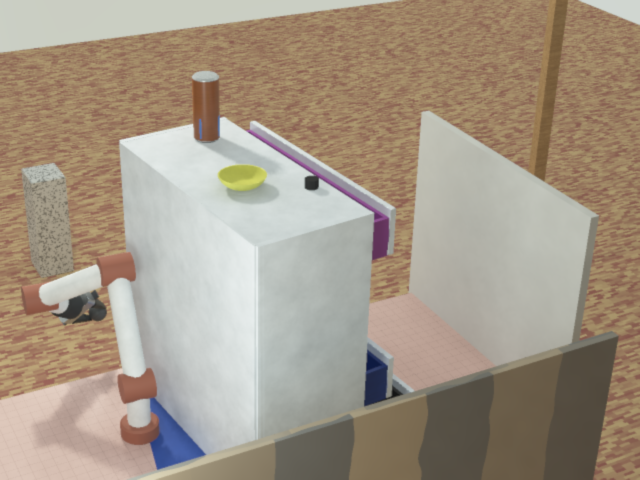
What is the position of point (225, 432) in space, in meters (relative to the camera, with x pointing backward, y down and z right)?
(-2.142, 0.367, -0.180)

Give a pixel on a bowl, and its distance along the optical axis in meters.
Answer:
(242,177), 2.076 meters

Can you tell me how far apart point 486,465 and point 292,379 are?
0.43 meters

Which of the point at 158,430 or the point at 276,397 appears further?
the point at 158,430

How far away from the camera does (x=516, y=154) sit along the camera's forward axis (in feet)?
17.69

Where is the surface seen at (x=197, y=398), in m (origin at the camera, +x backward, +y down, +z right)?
(-2.215, 0.313, -0.242)

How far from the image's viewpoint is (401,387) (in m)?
2.29

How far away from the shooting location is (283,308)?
6.361 ft

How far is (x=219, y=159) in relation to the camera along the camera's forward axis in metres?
2.16

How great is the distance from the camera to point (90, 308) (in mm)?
2512

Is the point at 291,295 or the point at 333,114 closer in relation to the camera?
the point at 291,295

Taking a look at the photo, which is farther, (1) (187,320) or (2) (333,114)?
(2) (333,114)

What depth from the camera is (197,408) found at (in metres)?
2.23

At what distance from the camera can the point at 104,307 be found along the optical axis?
2.50m

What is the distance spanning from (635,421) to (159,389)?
1.80 m

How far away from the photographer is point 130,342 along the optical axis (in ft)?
7.29

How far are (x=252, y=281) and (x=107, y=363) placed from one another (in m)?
1.99

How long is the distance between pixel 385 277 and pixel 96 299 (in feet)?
6.50
